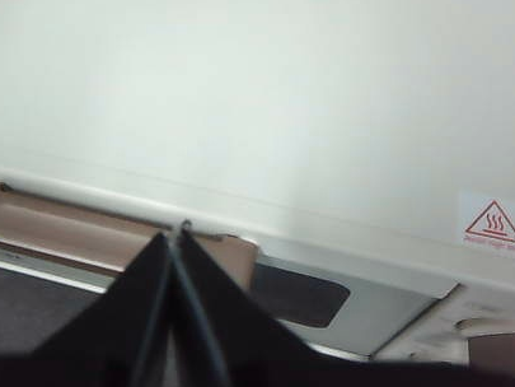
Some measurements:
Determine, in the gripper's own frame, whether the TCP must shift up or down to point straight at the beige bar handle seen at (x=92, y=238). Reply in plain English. In the gripper's frame, the vertical direction toward the beige bar handle seen at (x=92, y=238) is down.
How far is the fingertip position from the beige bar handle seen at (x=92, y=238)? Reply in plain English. The beige bar handle seen at (x=92, y=238) is 0.118m away.
